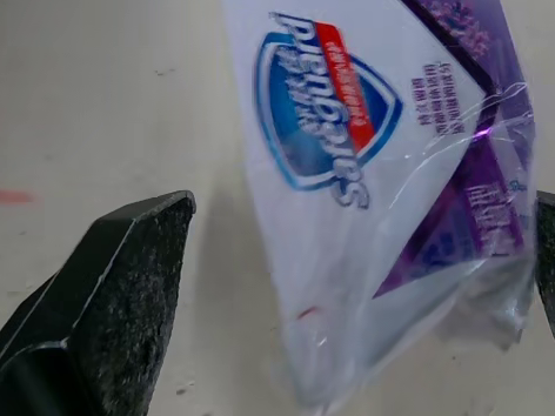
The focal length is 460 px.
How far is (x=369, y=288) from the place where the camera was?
0.081m

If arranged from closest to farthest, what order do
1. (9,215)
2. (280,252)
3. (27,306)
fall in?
(27,306), (280,252), (9,215)

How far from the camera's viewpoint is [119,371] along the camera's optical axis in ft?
0.228

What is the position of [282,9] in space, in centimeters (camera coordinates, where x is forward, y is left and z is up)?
(9.4, -0.1, 4.2)

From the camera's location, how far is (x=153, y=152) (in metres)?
0.119

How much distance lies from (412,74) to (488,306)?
0.050m

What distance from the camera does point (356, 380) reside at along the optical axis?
8.1 centimetres

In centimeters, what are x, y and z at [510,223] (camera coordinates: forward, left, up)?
(8.2, -4.3, -0.3)

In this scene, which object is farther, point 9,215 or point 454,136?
point 9,215

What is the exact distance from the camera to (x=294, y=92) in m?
0.091

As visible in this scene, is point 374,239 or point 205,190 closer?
point 374,239

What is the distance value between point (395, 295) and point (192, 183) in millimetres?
61

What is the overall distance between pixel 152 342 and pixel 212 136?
0.193 ft

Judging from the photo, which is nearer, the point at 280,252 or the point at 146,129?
the point at 280,252

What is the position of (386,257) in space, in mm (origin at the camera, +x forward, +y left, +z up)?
(82, -19, -9)

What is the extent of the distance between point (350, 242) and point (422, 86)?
1.43 inches

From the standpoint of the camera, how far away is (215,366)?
106 mm

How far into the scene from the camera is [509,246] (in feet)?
0.275

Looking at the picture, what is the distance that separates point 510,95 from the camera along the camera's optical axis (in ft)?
0.299

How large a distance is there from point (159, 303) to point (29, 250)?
0.046 metres

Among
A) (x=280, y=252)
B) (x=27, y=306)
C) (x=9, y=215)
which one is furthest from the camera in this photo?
(x=9, y=215)

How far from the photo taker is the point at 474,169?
0.084m
